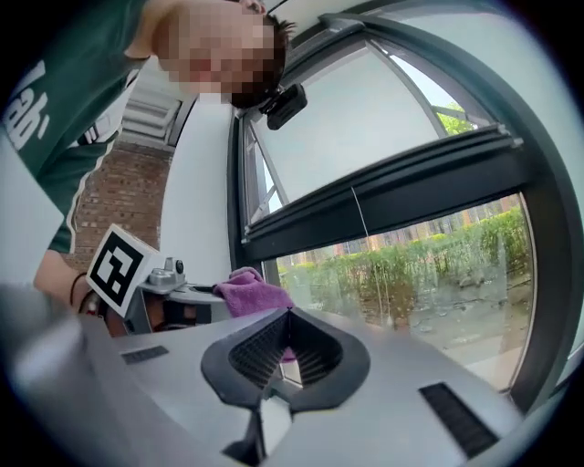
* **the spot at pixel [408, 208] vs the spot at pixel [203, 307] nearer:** spot at pixel [203, 307]
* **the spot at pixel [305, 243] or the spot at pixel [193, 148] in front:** spot at pixel [305, 243]
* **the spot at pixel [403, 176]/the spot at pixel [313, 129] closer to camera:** spot at pixel [403, 176]
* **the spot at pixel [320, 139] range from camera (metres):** 0.536
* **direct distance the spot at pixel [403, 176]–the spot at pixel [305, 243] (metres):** 0.253
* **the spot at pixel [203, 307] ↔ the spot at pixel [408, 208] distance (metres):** 0.325
